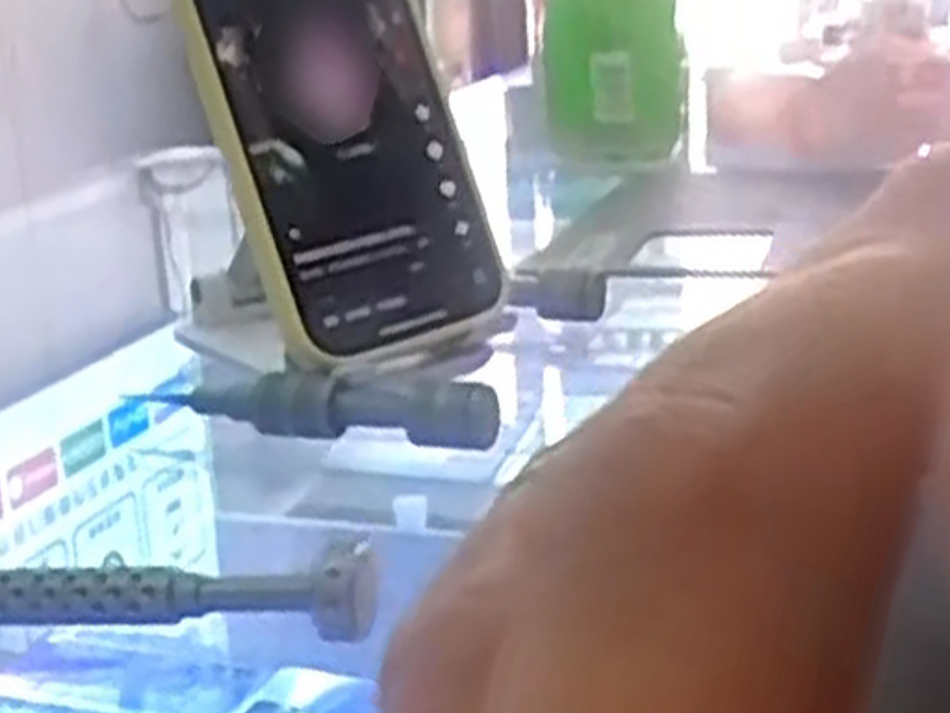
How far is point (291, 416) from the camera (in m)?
0.39
